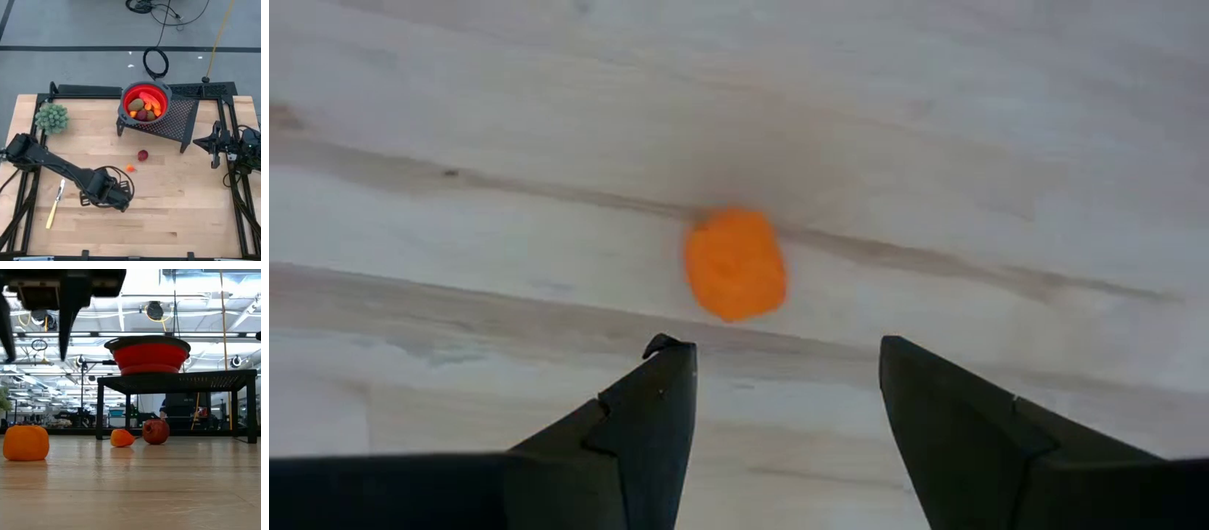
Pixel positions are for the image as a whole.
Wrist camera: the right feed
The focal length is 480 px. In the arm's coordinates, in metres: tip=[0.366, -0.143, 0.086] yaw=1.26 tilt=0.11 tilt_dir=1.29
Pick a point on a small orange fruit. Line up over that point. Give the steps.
Small orange fruit: pixel (735, 264)
Going straight down, the gripper lands at: (751, 261)
Offset right in the picture ≈ -0.006 m
Offset up in the picture ≈ -0.001 m
Picture right, in the arm's axes = (cos(yaw), sin(yaw)) = (cos(1.26), sin(1.26)) = (0.306, 0.952)
Picture up, in the arm's axes = (-sin(yaw), cos(yaw)) = (-0.952, 0.306)
Move = offset right × picture right + offset up × picture up = -0.006 × (0.306, 0.952) + (-0.001) × (-0.952, 0.306) = (-0.001, -0.006) m
Goal = tip + move = (0.366, -0.143) + (-0.001, -0.006) = (0.365, -0.149) m
Distance to move = √((-0.001)² + (-0.006)²) = 0.006 m
Lined up before moving (within 0.02 m)? 0.006 < 0.02, so yes
